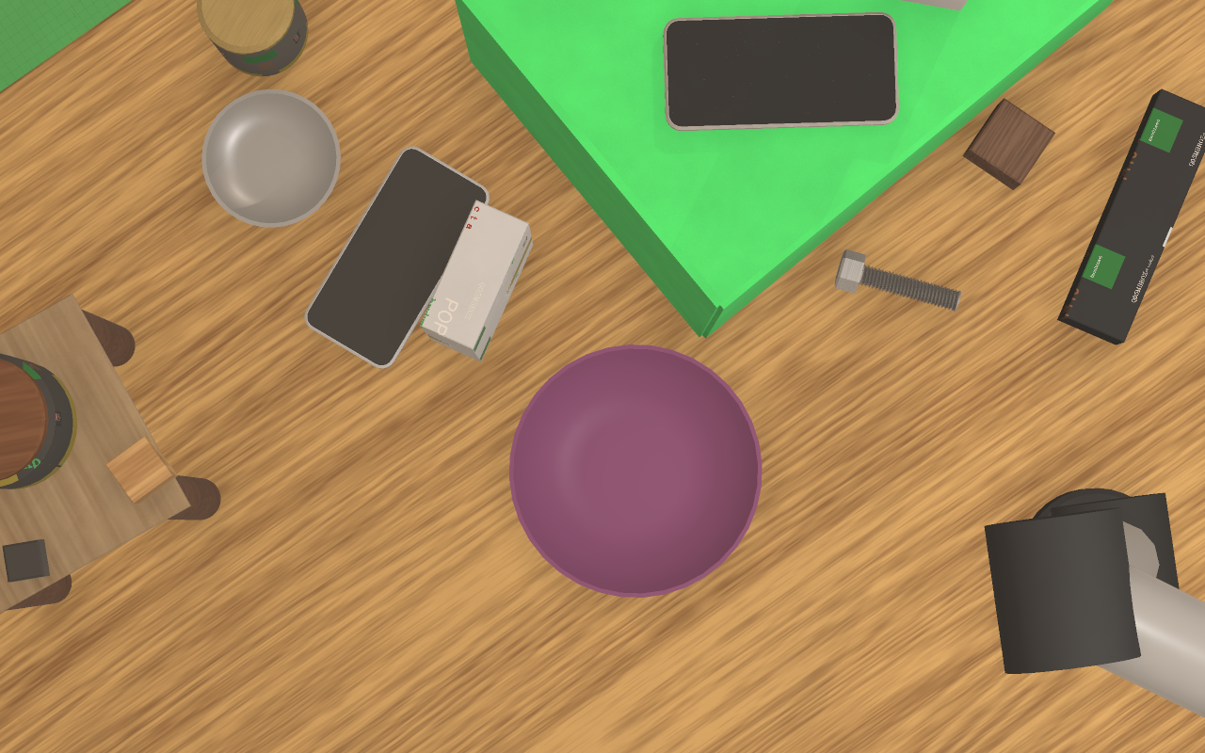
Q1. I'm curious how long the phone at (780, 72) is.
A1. around 0.5 ft

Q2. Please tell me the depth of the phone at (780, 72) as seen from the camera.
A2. 6.5 ft.

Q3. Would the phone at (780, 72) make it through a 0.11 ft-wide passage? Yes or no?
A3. no

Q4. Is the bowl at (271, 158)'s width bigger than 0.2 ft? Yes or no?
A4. yes

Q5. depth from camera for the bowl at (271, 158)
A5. That's 7.6 ft.

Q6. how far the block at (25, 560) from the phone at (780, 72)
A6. roughly 1.9 ft

